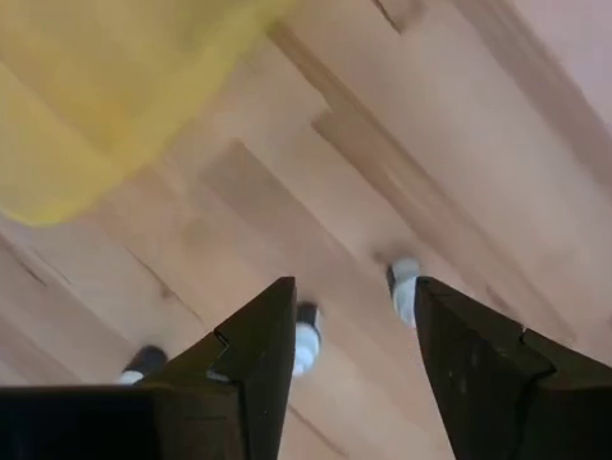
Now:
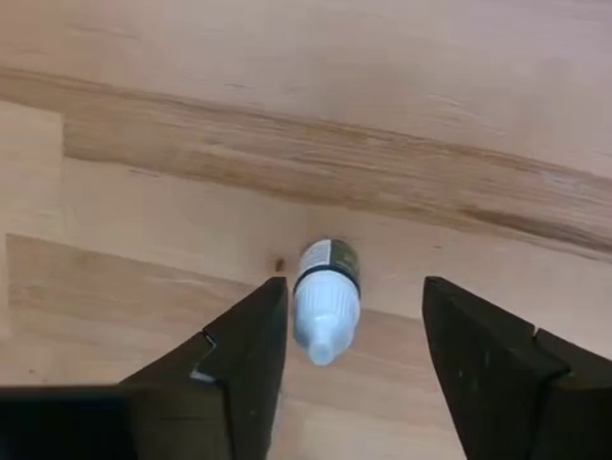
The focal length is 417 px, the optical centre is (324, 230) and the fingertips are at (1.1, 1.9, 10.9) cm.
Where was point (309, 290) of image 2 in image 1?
[399, 294]
